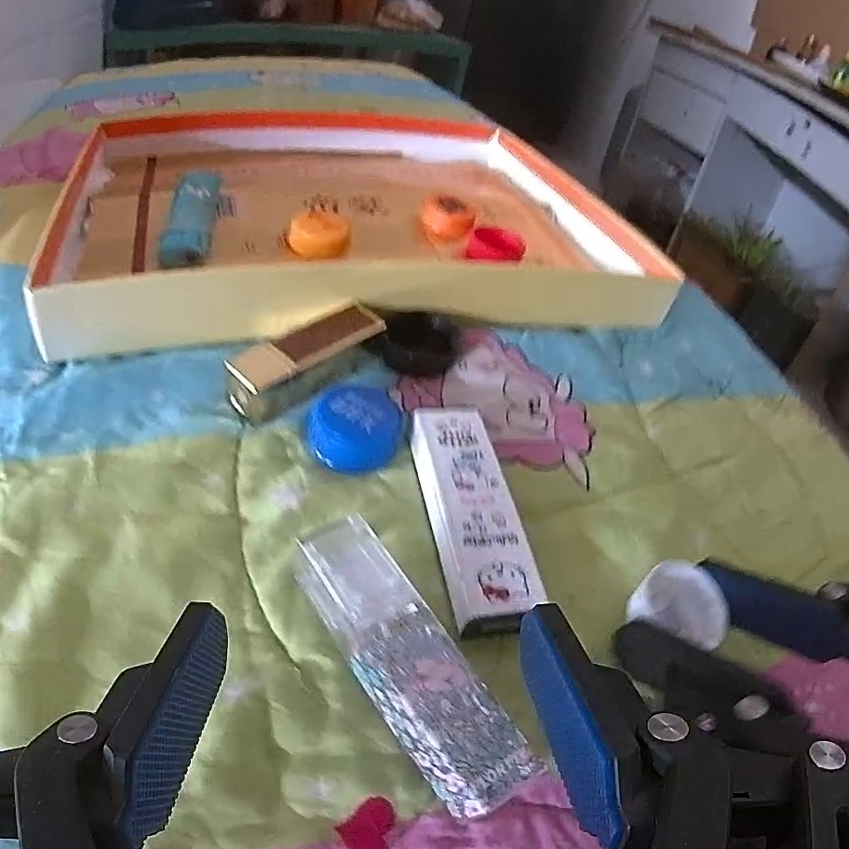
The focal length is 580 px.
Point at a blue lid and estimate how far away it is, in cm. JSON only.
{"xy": [349, 425], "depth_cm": 17.7}
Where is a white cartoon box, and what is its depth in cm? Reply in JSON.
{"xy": [476, 519], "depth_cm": 16.2}
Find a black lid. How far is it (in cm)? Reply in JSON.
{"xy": [421, 347], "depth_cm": 21.7}
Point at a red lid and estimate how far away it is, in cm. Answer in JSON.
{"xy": [495, 245], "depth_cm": 28.7}
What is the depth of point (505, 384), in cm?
21.9
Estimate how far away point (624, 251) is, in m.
0.291
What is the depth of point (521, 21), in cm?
170.9
